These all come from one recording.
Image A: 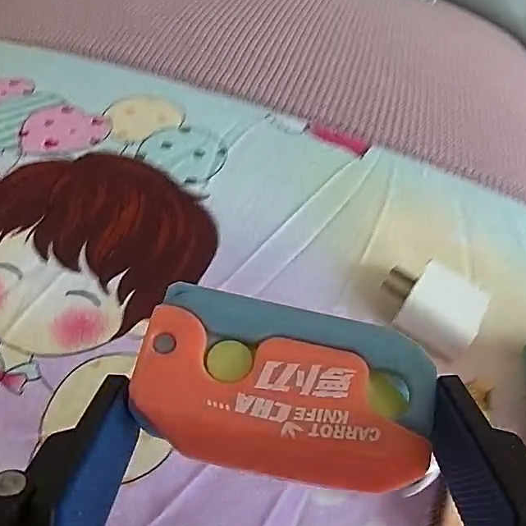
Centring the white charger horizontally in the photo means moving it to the left.
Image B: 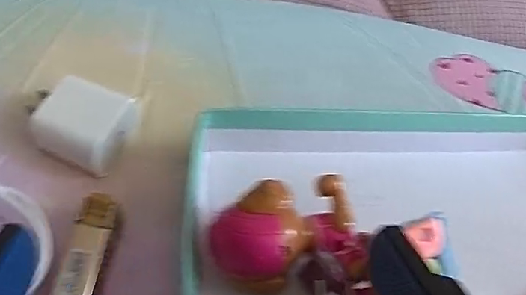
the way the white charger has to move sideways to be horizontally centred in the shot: right.
